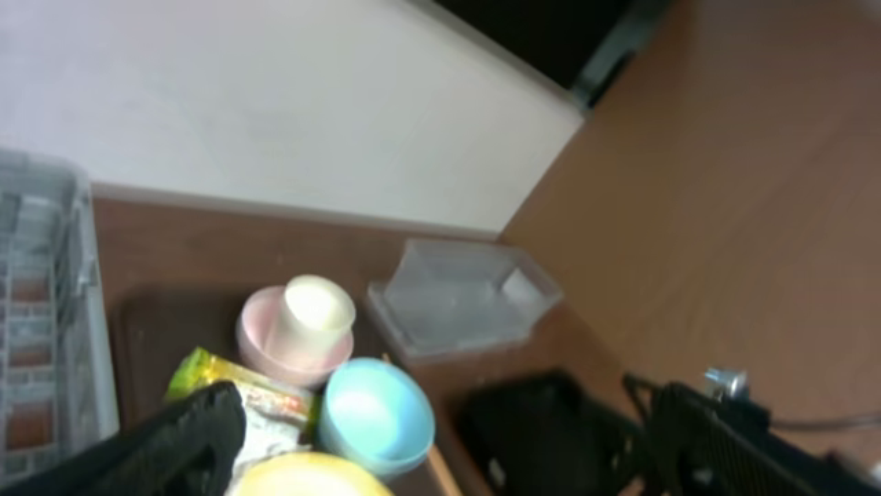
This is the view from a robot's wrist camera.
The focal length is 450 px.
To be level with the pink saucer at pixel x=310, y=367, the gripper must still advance 10.9 inches.
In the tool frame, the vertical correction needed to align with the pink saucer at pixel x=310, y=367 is 9.0 inches down.
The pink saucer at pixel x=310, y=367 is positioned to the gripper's left.
